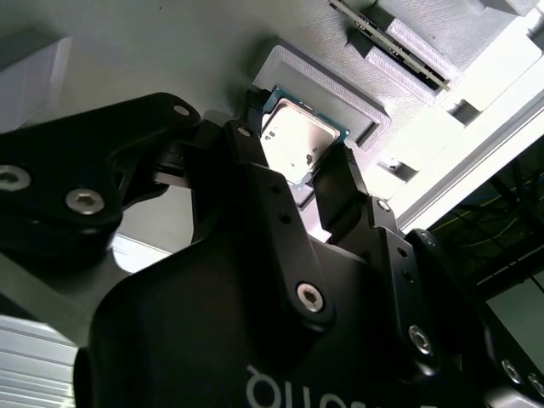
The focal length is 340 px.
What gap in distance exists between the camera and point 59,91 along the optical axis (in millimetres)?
141

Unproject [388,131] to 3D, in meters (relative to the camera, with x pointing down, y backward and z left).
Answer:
(-0.033, -0.155, -0.055)

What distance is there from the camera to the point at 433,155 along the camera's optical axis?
0.568ft

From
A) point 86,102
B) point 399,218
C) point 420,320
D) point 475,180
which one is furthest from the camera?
point 399,218

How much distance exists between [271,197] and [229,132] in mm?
34

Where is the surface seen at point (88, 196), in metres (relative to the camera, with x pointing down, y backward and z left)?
(-0.001, -0.066, 0.036)

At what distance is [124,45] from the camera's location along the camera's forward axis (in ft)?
0.43

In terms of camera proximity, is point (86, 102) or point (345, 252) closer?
point (345, 252)

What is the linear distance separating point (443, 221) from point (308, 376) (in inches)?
56.06

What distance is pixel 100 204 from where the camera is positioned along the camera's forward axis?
0.07 meters

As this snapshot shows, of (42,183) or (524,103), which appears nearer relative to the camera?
(42,183)

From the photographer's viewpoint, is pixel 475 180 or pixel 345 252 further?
pixel 475 180

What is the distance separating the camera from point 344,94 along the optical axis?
135 millimetres

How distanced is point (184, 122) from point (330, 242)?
7.1 cm

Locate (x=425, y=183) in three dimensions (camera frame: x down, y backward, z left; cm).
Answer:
(-1.1, -18.5, -8.5)

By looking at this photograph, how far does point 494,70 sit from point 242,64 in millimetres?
110

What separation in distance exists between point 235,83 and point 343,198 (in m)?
0.07

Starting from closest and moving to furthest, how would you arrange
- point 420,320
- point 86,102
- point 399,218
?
1. point 420,320
2. point 86,102
3. point 399,218

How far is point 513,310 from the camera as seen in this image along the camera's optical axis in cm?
107.9

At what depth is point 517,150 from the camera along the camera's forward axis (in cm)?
17.0

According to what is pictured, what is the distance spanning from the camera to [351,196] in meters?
0.13

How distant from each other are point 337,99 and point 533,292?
123.5cm

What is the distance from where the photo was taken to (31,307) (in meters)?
0.06
